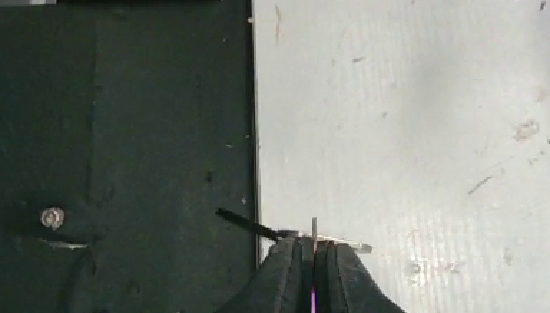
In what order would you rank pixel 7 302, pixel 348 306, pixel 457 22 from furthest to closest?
pixel 457 22 → pixel 7 302 → pixel 348 306

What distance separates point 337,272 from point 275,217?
0.127 metres

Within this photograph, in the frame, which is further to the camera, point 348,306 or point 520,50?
point 520,50

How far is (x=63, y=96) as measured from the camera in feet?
0.826

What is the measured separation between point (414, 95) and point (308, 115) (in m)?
0.044

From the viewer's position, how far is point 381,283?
0.232 meters

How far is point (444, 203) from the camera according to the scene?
238mm

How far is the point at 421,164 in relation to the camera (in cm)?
24.2

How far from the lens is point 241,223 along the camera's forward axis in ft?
0.784

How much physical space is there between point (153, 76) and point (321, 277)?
6.04 inches

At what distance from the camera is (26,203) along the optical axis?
0.242m

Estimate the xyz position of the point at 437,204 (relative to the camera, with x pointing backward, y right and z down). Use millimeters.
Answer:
(-238, 64, 19)

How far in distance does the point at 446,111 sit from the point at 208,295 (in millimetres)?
117

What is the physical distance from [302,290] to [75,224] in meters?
0.144

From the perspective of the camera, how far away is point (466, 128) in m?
0.245

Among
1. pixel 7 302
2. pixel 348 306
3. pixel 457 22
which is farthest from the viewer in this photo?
pixel 457 22

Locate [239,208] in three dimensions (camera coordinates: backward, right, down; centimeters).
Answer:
(-24.0, -1.3, 2.0)

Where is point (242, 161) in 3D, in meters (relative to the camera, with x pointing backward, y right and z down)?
(-0.245, -0.012, 0.002)

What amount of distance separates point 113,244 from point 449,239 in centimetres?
12.7

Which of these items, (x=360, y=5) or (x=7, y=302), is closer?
(x=7, y=302)

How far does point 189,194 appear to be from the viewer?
242 millimetres

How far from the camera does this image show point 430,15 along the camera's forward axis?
0.257 metres

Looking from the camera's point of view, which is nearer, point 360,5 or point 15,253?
point 15,253
